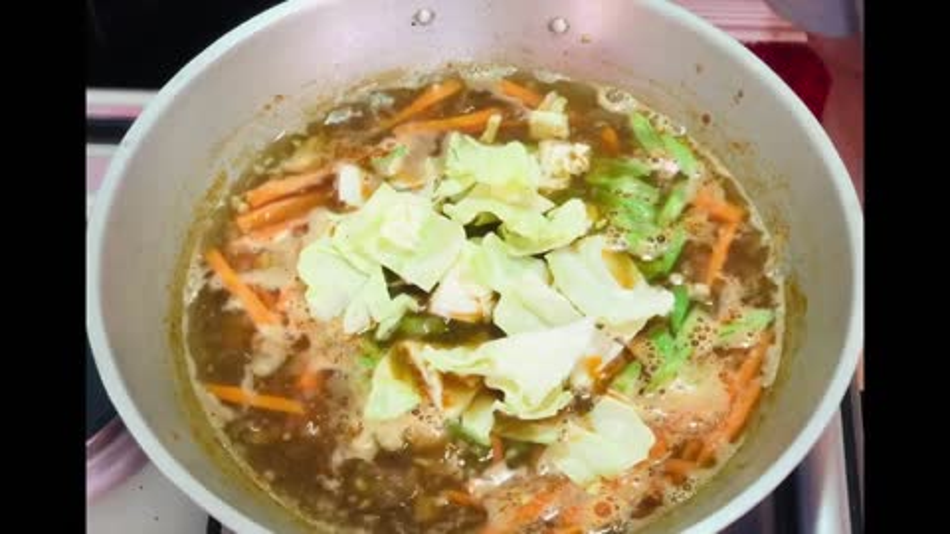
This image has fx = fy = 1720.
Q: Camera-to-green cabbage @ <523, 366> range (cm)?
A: 61.5
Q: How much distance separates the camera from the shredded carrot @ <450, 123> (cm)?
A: 71.6
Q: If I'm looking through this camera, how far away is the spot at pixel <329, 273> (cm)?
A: 65.9
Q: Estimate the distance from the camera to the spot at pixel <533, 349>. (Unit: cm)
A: 61.7
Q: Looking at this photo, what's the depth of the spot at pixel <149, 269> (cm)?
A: 65.4
